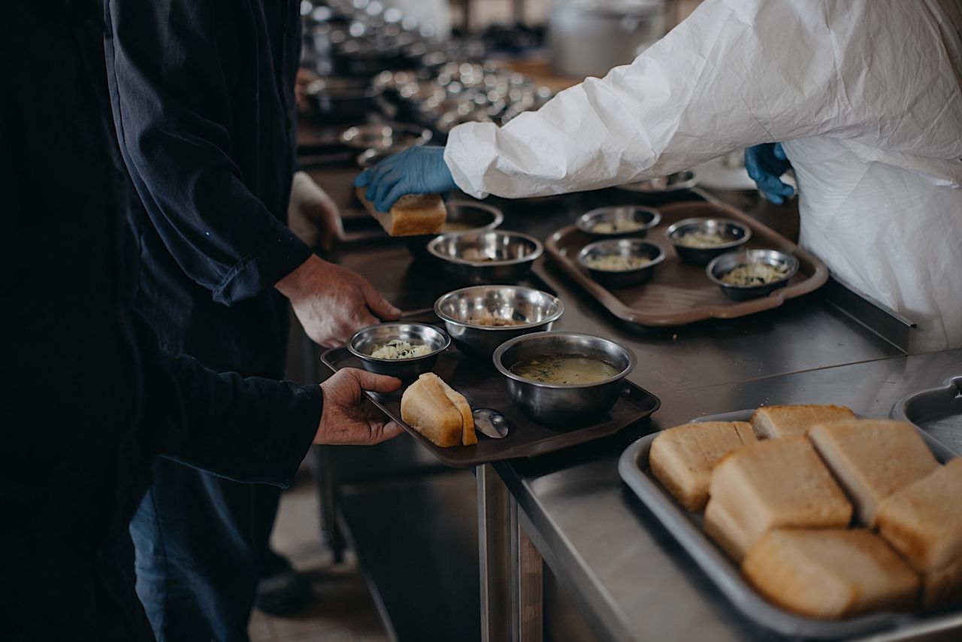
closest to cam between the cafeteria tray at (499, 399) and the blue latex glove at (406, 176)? cafeteria tray
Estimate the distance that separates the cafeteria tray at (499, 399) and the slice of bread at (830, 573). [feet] 1.5
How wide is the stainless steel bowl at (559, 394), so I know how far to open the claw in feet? 0.4
